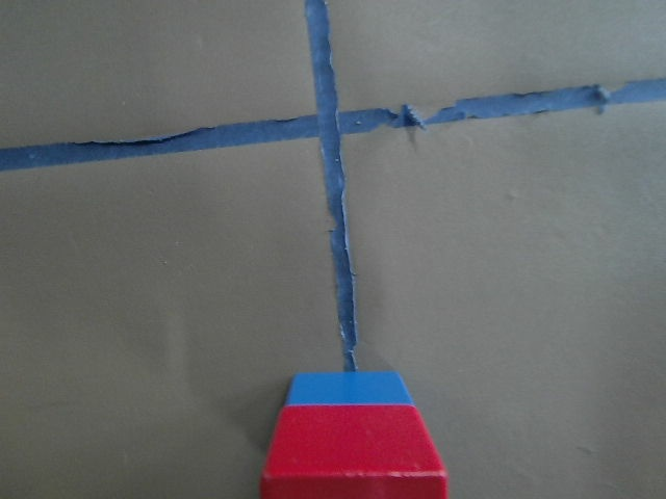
point (430, 329) to point (317, 28) dist (millimetres) ... 147
point (247, 217) to point (288, 342) dist (millimetres) ... 61
point (483, 138) to point (444, 112) dist (millimetres) ... 21
depth at point (317, 28) (millimetres) ... 218
viewer distance to point (483, 138) (millimetres) ... 222
point (247, 217) depth from viewpoint (millimetres) ... 221
point (430, 329) range from camera (millimetres) ... 225
point (444, 112) range from camera (millimetres) ... 221
